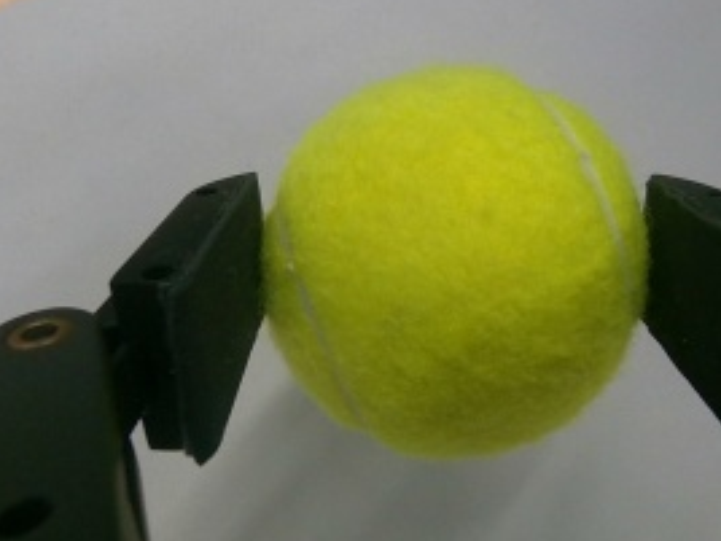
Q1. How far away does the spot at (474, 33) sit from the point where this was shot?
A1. 0.23 m

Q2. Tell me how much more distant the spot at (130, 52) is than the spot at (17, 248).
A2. 0.03 m

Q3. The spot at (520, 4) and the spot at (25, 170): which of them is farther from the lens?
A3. The spot at (520, 4)

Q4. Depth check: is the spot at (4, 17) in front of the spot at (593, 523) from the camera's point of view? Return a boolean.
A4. False

